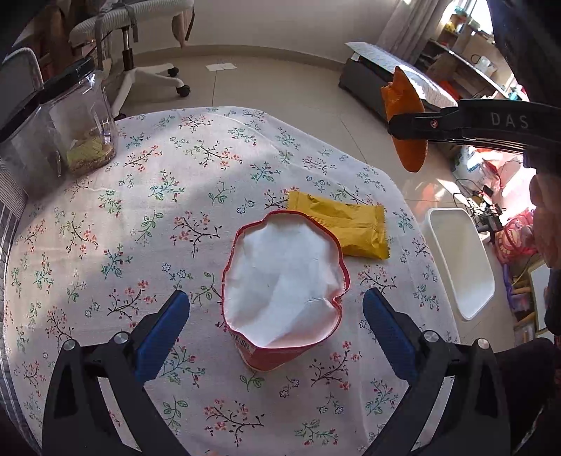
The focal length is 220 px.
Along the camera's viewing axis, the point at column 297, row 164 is 31.2 centimeters out.
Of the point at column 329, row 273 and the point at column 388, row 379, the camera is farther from the point at column 388, row 379.
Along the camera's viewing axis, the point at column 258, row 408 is 15.0 centimeters out.
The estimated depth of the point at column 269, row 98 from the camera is 87.2 centimeters.
